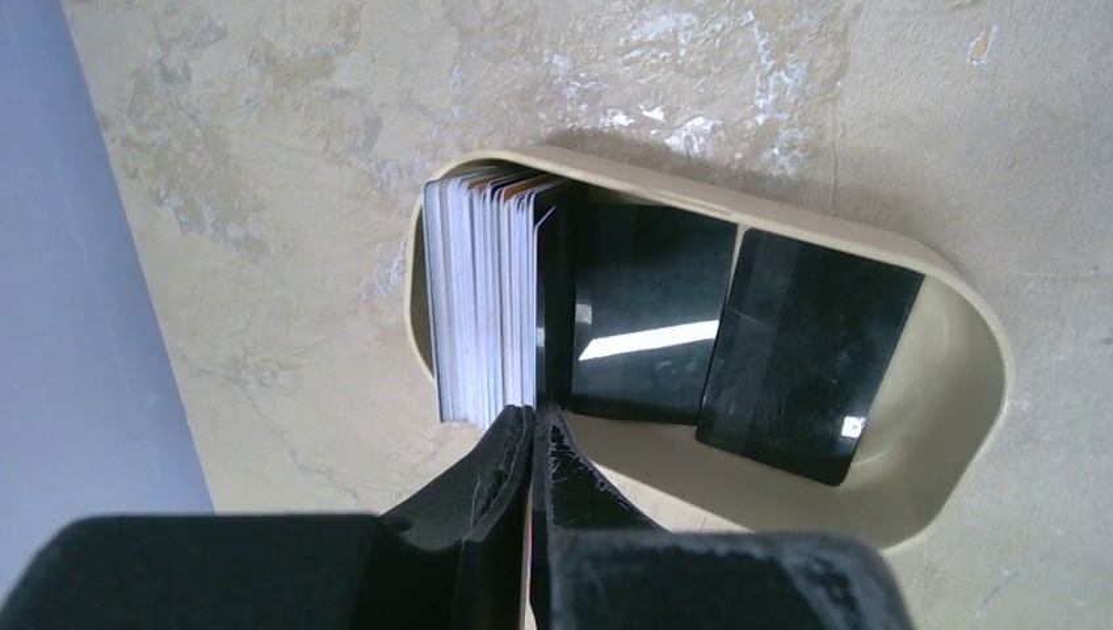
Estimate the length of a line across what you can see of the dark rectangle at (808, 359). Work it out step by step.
Real size ~ 5.6 cm
Edges: (718, 334), (881, 380)
Size in pixels = sqrt((881 - 718)**2 + (380 - 334)**2) = 169 px
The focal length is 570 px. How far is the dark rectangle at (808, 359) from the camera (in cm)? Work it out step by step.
Distance = focal length * real size / size in pixels = 570 * 5.6 / 169 = 18.9 cm
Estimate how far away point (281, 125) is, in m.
0.269
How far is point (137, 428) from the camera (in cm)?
41.0
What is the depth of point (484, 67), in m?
0.217
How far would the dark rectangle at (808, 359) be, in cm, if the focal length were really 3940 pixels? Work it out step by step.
Distance = focal length * real size / size in pixels = 3940 * 5.6 / 169 = 130.6 cm
